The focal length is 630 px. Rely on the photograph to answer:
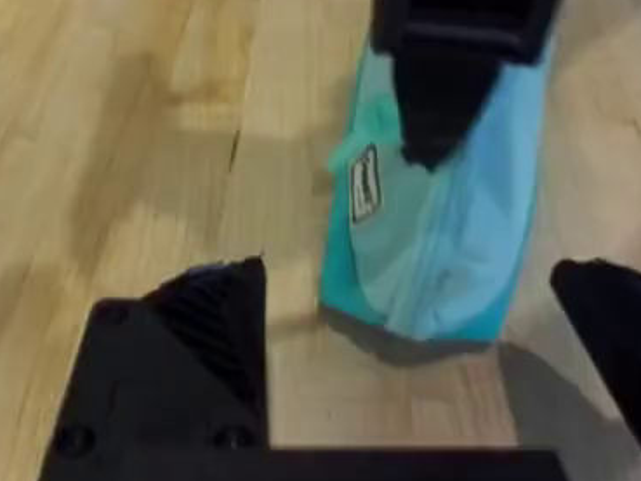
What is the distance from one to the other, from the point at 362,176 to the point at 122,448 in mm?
166

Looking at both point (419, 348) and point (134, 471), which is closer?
point (134, 471)

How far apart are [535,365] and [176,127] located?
0.725ft

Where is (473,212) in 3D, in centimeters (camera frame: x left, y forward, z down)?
(-5.0, 21.2, -0.9)

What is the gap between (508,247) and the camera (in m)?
0.225

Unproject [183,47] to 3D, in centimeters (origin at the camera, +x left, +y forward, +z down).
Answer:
(8.6, 39.0, -12.1)

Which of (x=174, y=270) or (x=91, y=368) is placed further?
(x=174, y=270)

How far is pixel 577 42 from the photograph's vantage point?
381 millimetres

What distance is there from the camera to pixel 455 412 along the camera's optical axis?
0.855 ft

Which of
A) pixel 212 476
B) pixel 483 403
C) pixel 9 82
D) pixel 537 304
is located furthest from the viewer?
pixel 9 82

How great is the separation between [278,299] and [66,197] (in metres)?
0.131

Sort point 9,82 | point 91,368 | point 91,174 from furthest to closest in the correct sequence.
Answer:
point 9,82, point 91,174, point 91,368

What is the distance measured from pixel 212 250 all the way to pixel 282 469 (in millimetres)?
216

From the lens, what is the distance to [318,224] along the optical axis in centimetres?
31.3

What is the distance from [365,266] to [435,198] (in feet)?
0.143

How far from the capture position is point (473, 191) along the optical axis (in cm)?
21.0

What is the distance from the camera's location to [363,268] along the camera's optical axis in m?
0.241

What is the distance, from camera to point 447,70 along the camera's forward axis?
5.90 inches

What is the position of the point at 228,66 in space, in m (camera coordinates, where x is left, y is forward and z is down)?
(0.056, 0.379, -0.106)

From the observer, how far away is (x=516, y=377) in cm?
26.8

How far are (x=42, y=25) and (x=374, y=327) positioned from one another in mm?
305

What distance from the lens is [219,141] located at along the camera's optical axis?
345mm

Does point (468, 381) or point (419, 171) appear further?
point (468, 381)
